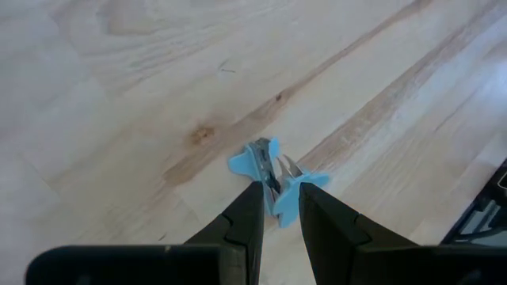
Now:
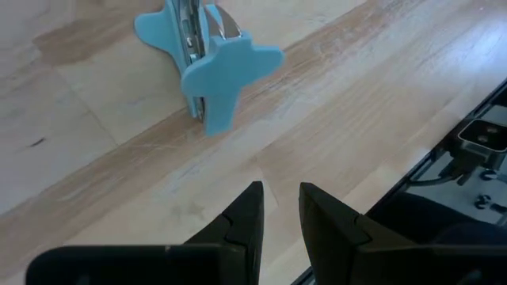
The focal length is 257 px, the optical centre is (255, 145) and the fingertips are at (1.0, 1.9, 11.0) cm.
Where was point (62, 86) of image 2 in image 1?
[176, 199]
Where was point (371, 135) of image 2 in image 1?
[407, 195]
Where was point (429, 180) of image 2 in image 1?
[481, 231]
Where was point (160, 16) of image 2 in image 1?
[244, 155]
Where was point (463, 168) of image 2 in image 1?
out of view
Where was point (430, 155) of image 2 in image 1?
[475, 205]
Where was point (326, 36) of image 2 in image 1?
[349, 127]
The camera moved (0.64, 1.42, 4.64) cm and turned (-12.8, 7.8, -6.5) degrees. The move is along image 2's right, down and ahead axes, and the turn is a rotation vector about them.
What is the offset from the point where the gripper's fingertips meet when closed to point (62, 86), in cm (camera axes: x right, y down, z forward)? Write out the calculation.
Same point in image 1: (176, 199)
Lens distortion: small
With the camera's turn undone = (176, 199) rotated by (12.8, -7.8, 6.5) degrees = (135, 131)
Parallax in x = 135 − 62 = 73 px
Pixels from centre = 135 − 255 = -120 px
Depth = (focal length × move right − pixels from centre × move ahead) ÷ parallax = (257 × 0.64 − (-120) × 4.64) ÷ 73 = (164.48 − (-556.8)) ÷ 73 = 721.28 ÷ 73 = 9.9 cm
Right of the camera = (x − centre x) × depth ÷ focal length = (62 − 255) × 9.9 ÷ 257 = -7.4 cm
Down from the camera = (y − centre y) × depth ÷ focal length = (86 − 145) × 9.9 ÷ 257 = -2.3 cm
From the fingertips = (right, down, depth) − fingertips = (-7.4, -2.3, 9.9) − (1.0, 1.9, 11.0) = (-8.4, -4.2, -1.1) cm
Between the fingers? no
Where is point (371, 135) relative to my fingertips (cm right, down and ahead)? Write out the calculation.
Same point in image 1: (407, 195)
Lens distortion: small
With the camera's turn undone = (407, 195) rotated by (12.8, -7.8, 6.5) degrees = (357, 149)
Parallax in x = 357 − 371 = -14 px
Pixels from centre = 357 − 255 = 102 px
Depth = (focal length × move right − pixels from centre × move ahead) ÷ parallax = (257 × 0.64 − 102 × 4.64) ÷ (-14) = (164.48 − 473.28) ÷ (-14) = -308.8 ÷ (-14) = 22.1 cm
Right of the camera = (x − centre x) × depth ÷ focal length = (371 − 255) × 22.1 ÷ 257 = 10.0 cm
Down from the camera = (y − centre y) × depth ÷ focal length = (135 − 145) × 22.1 ÷ 257 = -0.9 cm
From the fingertips = (right, down, depth) − fingertips = (10.0, -0.9, 22.1) − (1.0, 1.9, 11.0) = (9.0, -2.8, 11.1) cm
Between the fingers? no
